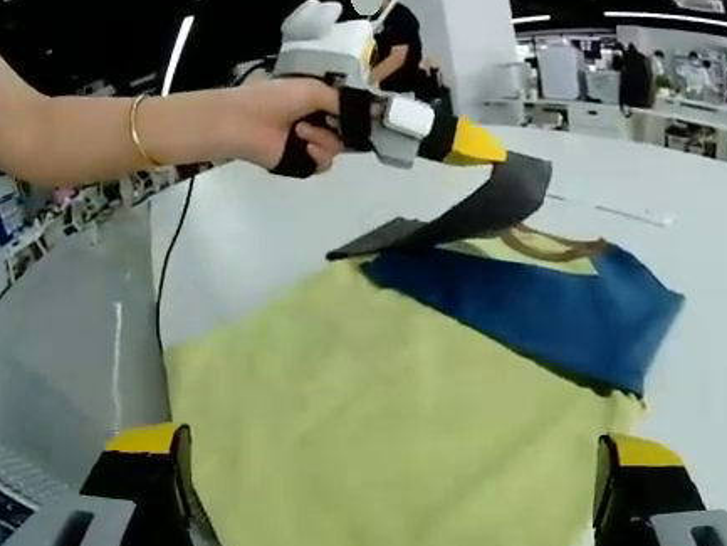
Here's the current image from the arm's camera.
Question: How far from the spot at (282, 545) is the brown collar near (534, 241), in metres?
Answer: It's about 0.381 metres.

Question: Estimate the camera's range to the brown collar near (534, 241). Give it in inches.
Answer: It's roughly 14.8 inches from the lens.

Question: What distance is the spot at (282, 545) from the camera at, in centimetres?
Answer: 15.0 centimetres from the camera.

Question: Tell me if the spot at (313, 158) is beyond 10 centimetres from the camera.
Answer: yes

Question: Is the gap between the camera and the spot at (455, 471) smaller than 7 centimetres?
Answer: no

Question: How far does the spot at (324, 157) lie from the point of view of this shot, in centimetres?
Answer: The spot at (324, 157) sits about 24.0 centimetres away.

